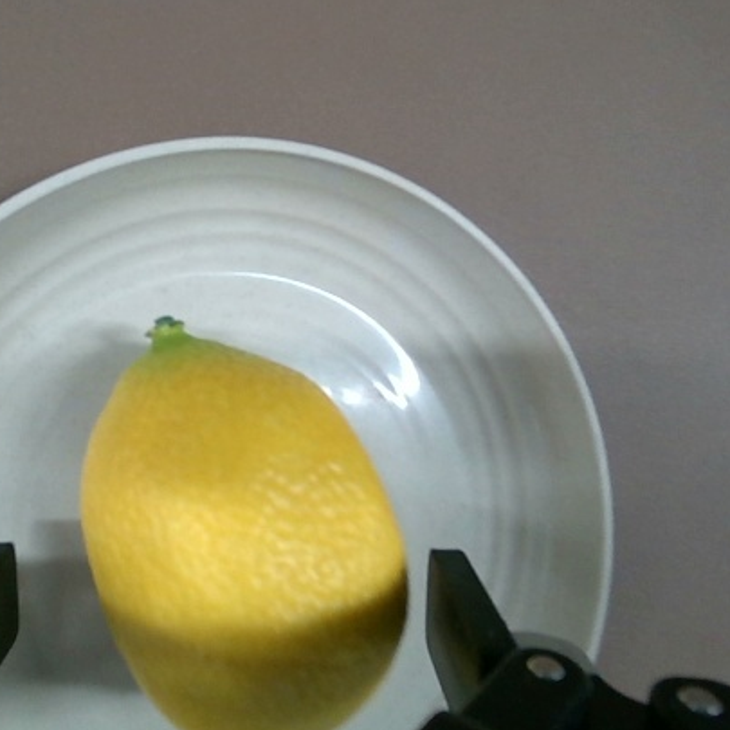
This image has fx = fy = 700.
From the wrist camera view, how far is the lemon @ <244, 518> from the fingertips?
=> Roughly 5.3 centimeters.
